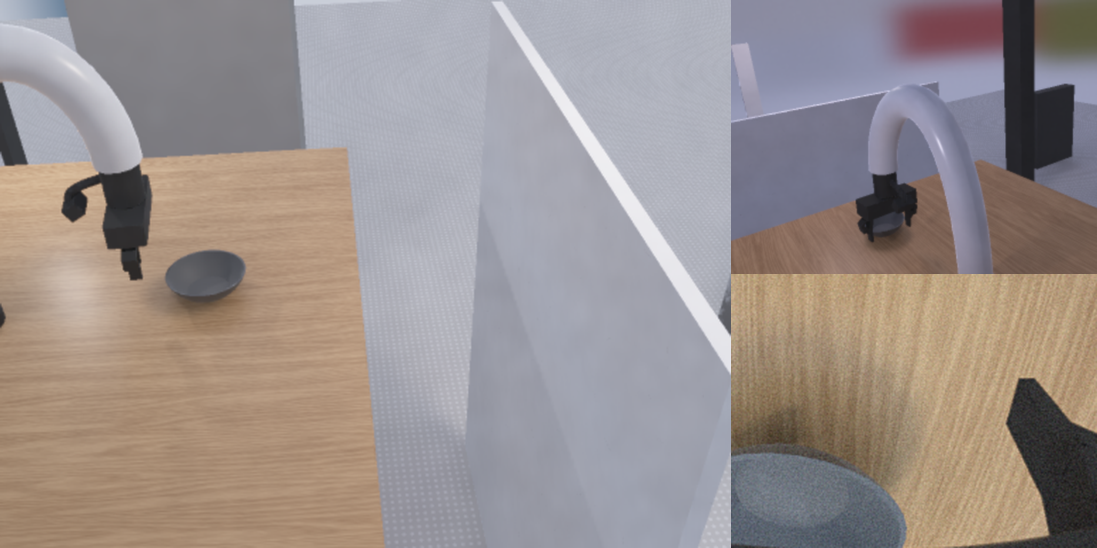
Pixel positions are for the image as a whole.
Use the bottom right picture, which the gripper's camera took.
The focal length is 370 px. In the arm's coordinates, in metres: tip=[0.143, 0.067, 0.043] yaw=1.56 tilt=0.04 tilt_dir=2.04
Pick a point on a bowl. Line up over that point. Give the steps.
Bowl: pixel (786, 502)
Going straight down, the gripper lands at: (848, 330)
Error right in the image: about -0.036 m
Error up in the image: about -0.104 m
Image right, in the arm's axes = (cos(yaw), sin(yaw)) = (cos(1.56), sin(1.56)) = (0.011, 1.000)
Image up, in the arm's axes = (-sin(yaw), cos(yaw)) = (-1.000, 0.011)
Move = error right * image right + error up * image up = -0.036 * (0.011, 1.000) + (-0.104) * (-1.000, 0.011) = (0.104, -0.037) m
Goal = tip + move = (0.143, 0.067) + (0.104, -0.037) = (0.247, 0.030) m
Distance to move = sqrt(0.104^2 + (-0.037)^2) = 0.110 m
Lined up to begin with (within 0.02 m)? 0.110 >= 0.02, so no
